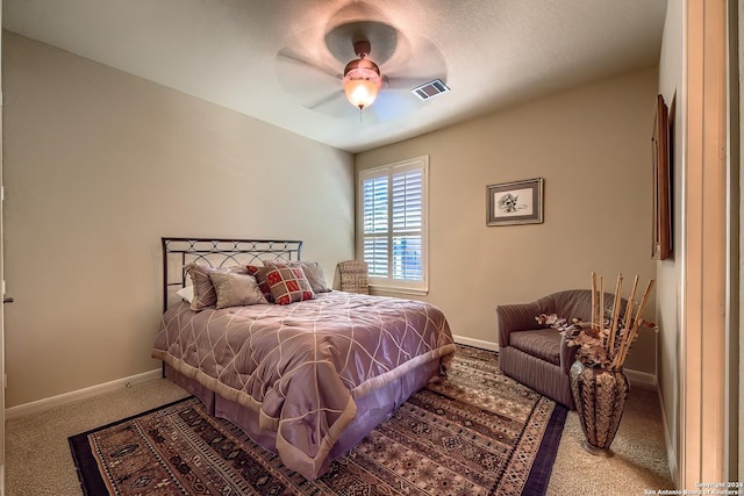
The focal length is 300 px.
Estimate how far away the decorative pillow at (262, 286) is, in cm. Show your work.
Edge pixels: (248, 265), (273, 302)
Actual size ≈ 43.9 cm
Size in the image = sqrt((273 - 248)^2 + (302 - 265)^2) = 45 px
Distance = focal length * actual size / size in the image = 300 * 43.9 / 45 = 292.7 cm
